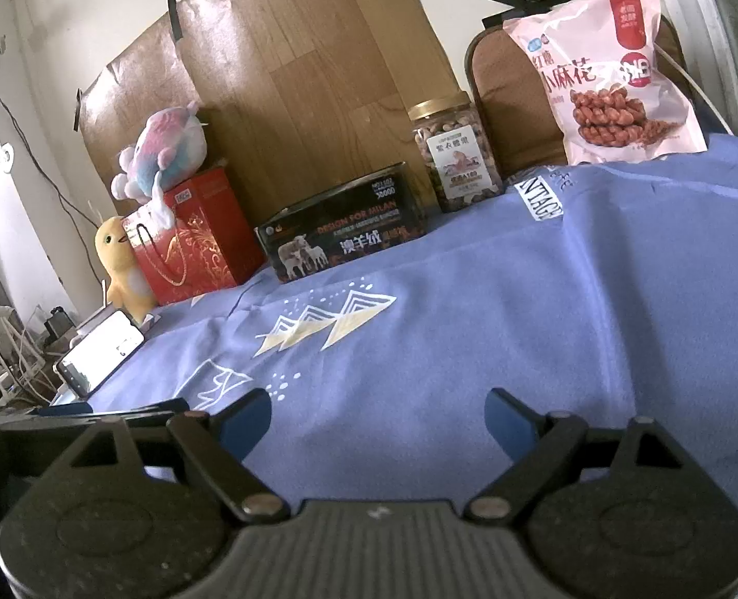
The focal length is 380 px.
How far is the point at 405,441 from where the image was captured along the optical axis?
0.184 metres

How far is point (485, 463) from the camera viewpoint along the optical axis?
152 mm

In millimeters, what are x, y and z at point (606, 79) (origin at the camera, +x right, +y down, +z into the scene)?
(273, -256, 327)

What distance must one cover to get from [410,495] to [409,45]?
1.870ft

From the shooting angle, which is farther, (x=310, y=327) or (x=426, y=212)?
(x=426, y=212)

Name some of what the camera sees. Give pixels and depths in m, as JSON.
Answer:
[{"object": "gold lid", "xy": [439, 106], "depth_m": 0.448}, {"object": "red gift bag", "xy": [195, 242], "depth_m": 0.574}]

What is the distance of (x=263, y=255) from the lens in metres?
0.672

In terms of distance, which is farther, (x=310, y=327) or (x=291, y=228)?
(x=291, y=228)

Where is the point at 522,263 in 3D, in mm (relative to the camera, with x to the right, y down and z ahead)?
(118, -28, 279)

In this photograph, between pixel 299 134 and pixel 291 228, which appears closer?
pixel 291 228

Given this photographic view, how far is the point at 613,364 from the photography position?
160mm

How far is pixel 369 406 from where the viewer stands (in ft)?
0.712

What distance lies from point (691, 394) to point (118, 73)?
941mm

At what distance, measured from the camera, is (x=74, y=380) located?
0.437m

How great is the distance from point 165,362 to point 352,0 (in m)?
0.574

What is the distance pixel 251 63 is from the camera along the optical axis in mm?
527

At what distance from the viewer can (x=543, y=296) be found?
23.4 centimetres

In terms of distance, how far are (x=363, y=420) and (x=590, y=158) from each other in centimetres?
45.9
